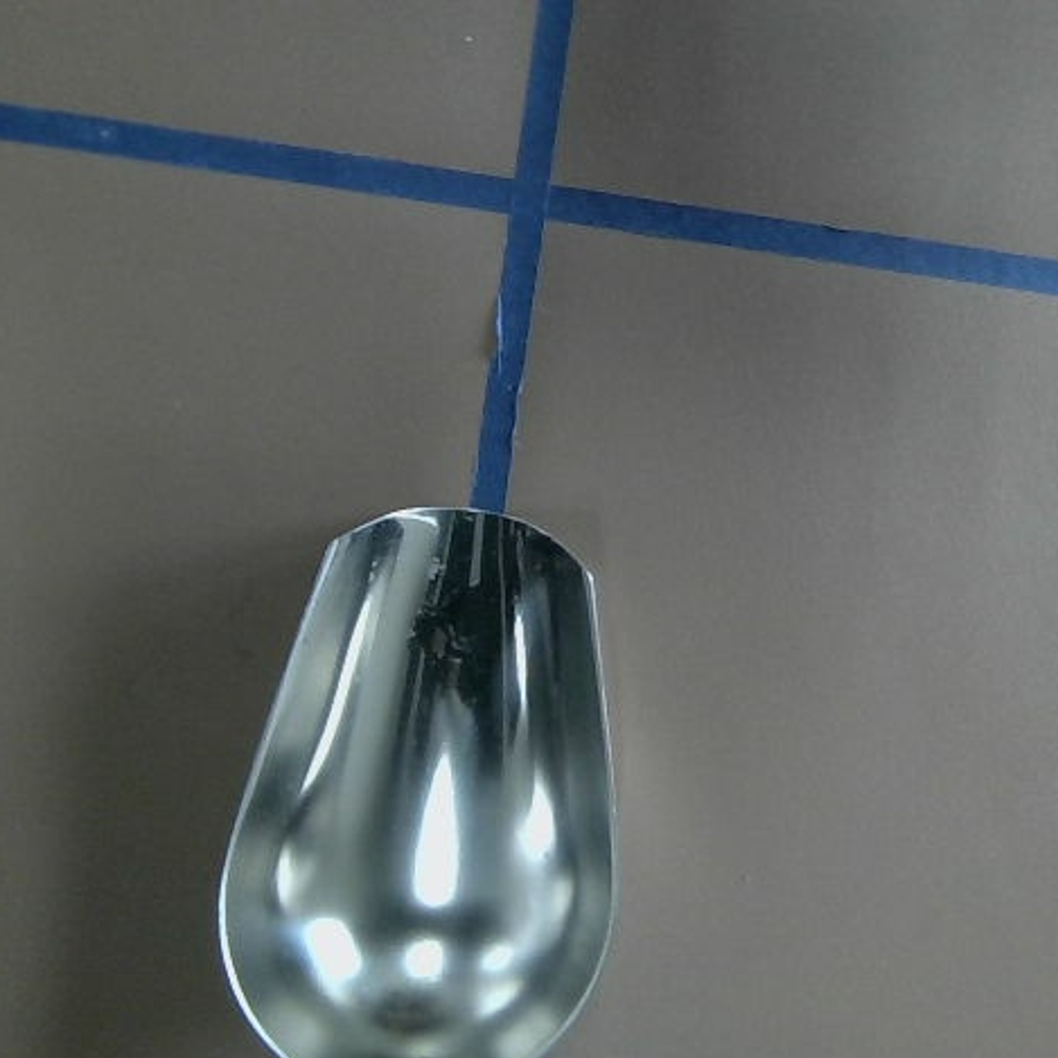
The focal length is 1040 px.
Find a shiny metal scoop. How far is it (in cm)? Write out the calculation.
Location: (420, 874)
Edges: (247, 796), (610, 796)
Size in the image = 610 - 247 = 363 px
Physical size: about 9.4 cm
Distance from the camera = focal length * physical size / size in the image = 1040 * 9.4 / 363 = 26.9 cm
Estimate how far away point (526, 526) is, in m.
0.291
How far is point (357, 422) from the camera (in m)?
0.296
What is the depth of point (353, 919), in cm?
27.0
